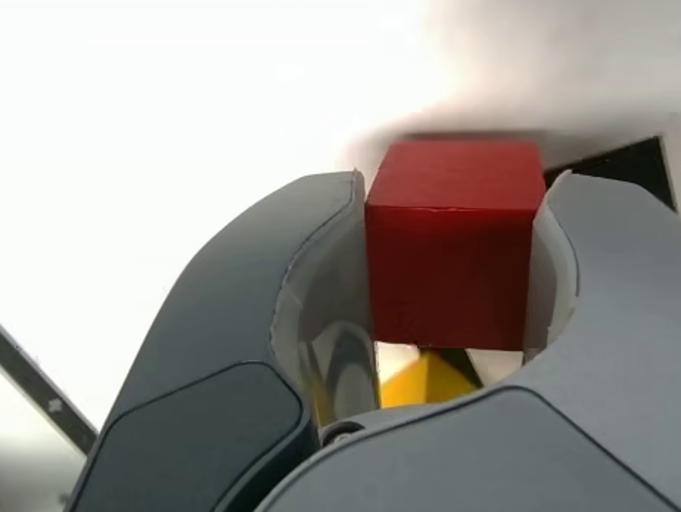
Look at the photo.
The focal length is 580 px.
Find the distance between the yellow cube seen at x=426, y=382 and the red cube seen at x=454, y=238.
0.107 metres

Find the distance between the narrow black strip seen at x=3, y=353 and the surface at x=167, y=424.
0.240 metres

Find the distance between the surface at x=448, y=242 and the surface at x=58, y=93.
0.145 metres

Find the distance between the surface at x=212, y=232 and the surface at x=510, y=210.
0.124 metres

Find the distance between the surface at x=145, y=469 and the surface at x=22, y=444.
0.290 metres

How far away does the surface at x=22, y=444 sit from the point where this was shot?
0.308 metres

